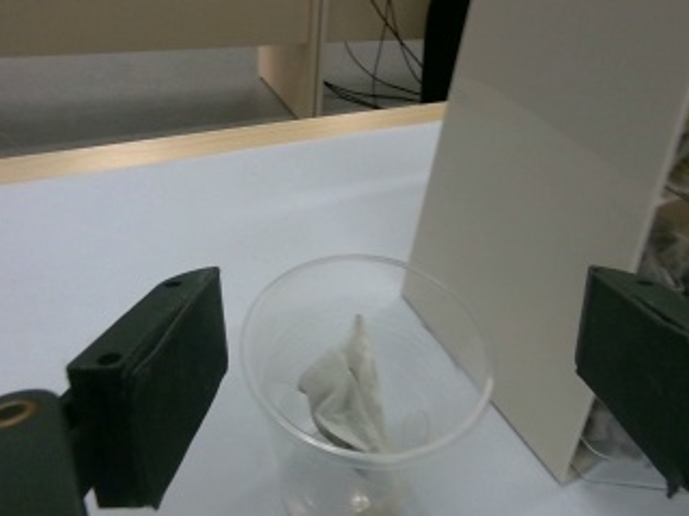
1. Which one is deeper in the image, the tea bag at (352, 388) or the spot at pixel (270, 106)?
The spot at pixel (270, 106).
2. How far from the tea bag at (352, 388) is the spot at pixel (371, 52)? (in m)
Approximately 2.208 metres.
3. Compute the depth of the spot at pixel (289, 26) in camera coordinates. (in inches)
Approximately 60.3 inches.
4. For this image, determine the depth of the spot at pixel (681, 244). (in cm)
Approximately 20.5 centimetres.
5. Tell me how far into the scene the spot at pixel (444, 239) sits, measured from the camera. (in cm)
Approximately 22.3 centimetres.
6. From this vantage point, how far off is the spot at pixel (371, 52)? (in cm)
Approximately 212.6 centimetres.
